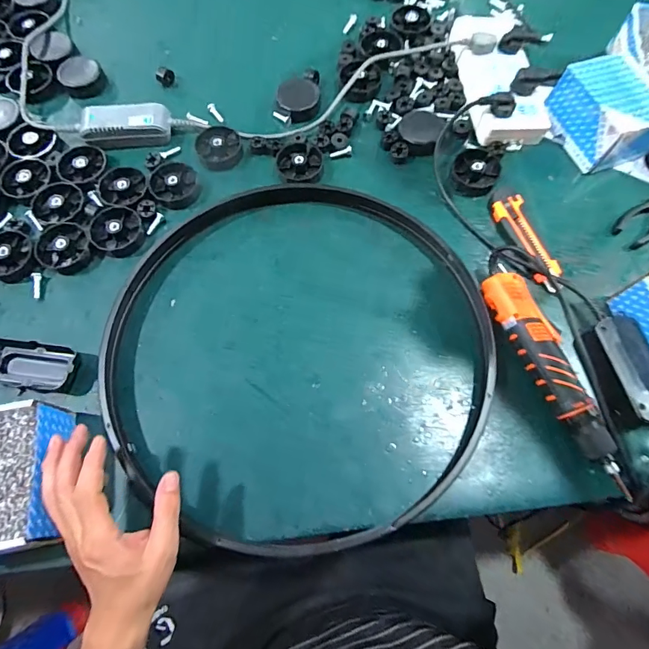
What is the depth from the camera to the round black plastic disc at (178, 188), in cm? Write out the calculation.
Edges: (149, 185), (200, 185)
True span across the view ~ 7.3 cm
Span in pixels = 200 - 149 = 51 px
Focal length ~ 420 px
Distance from the camera = focal length * true span / span in pixels = 420 * 7.3 / 51 = 60.1 cm
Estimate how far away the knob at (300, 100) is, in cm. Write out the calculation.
Edges: (297, 76), (297, 123)
True span across the view ~ 7.3 cm
Span in pixels = 123 - 76 = 47 px
Distance from the camera = focal length * true span / span in pixels = 420 * 7.3 / 47 = 65.2 cm
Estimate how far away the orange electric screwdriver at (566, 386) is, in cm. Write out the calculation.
Edges: (491, 275), (632, 499)
True span across the view ~ 30.4 cm
Span in pixels = sqrt((632 - 491)**2 + (499 - 275)**2) = 265 px
Distance from the camera = focal length * true span / span in pixels = 420 * 30.4 / 265 = 48.2 cm
